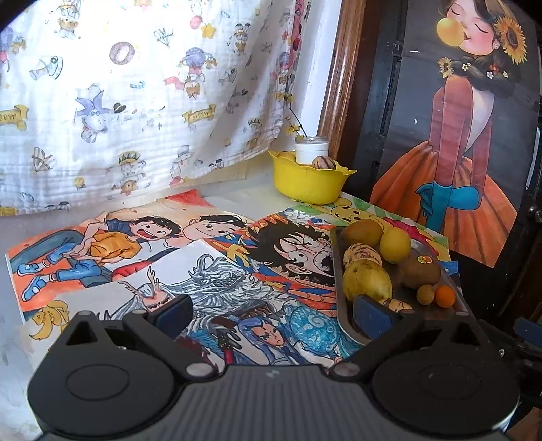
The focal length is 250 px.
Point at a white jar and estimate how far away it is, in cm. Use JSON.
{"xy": [311, 152], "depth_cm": 54.5}
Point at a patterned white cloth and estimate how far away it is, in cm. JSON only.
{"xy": [135, 95], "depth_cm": 25.8}
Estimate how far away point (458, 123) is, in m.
0.638
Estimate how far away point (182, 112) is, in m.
0.335
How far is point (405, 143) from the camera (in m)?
0.767
